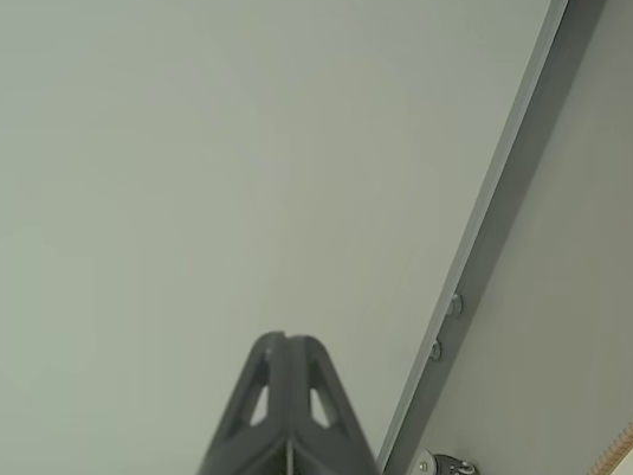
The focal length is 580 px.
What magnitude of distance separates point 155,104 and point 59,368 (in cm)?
39.2

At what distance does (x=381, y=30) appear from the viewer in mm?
700

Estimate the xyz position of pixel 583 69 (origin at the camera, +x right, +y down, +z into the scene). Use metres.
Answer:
(0.332, -0.205, 0.793)

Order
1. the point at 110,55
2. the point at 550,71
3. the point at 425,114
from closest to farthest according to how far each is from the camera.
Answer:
the point at 110,55, the point at 425,114, the point at 550,71

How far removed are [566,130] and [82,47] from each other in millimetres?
597

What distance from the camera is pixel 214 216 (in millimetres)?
749

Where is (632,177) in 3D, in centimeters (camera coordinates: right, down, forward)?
(34.7, -6.4, 68.3)

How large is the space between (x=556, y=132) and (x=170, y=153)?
50.5 centimetres

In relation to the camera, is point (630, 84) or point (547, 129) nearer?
point (630, 84)

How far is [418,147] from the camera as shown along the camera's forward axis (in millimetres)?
768

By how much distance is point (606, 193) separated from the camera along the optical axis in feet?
2.350

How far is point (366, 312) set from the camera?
86.4 cm

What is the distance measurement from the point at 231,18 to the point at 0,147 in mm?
291

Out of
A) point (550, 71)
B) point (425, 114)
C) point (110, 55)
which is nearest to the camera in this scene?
point (110, 55)

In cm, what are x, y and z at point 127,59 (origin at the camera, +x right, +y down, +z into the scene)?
(-20.4, -18.9, 65.2)

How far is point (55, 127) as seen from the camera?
2.155 feet

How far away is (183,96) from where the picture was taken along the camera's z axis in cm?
68.3

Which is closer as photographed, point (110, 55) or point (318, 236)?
point (110, 55)

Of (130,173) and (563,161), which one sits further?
(563,161)

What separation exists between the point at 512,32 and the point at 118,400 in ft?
2.334

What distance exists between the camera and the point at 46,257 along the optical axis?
0.713 metres

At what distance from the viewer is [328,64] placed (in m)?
0.704

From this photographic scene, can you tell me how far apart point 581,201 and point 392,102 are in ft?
0.868
